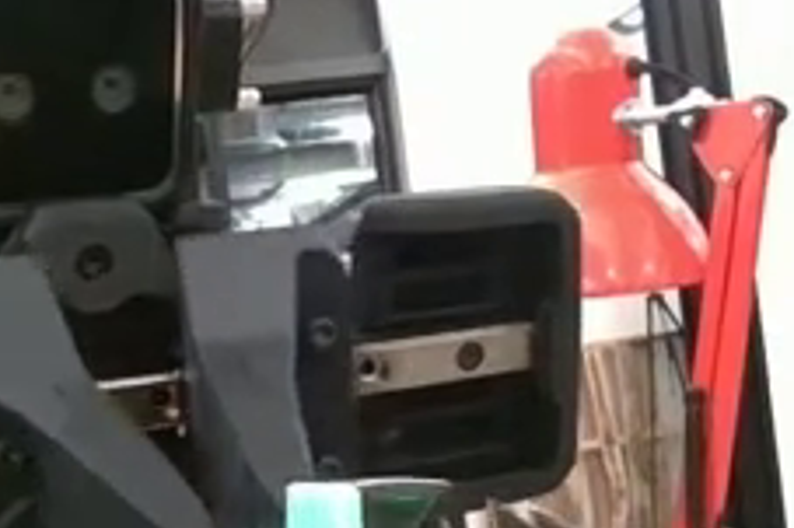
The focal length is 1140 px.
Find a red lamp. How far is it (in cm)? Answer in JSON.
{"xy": [641, 225], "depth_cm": 56.4}
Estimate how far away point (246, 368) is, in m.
0.173
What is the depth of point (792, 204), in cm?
444.0
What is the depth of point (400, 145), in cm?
512.5
